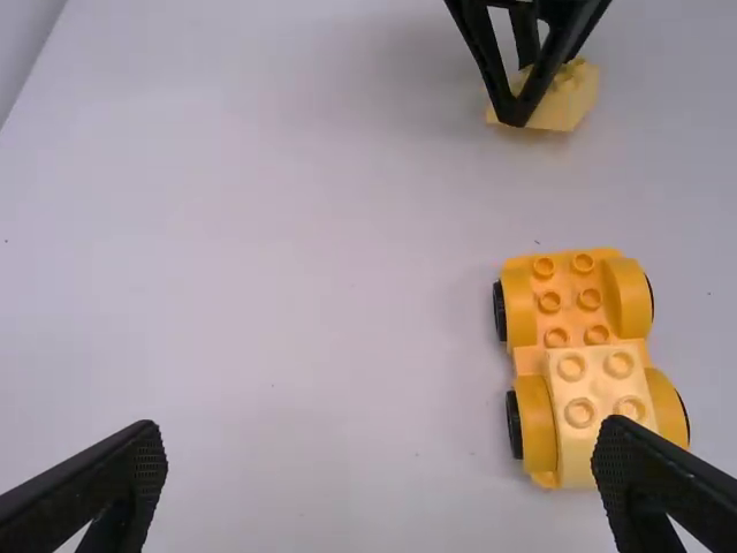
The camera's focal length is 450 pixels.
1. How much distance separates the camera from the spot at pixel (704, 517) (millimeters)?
about 65 millimeters
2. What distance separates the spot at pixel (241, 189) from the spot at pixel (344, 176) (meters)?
about 0.067 meters
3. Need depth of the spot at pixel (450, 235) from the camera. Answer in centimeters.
about 23.5 centimeters
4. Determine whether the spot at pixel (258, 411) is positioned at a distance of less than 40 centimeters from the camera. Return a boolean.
true
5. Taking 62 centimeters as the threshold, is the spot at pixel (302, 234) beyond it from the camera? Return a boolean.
false
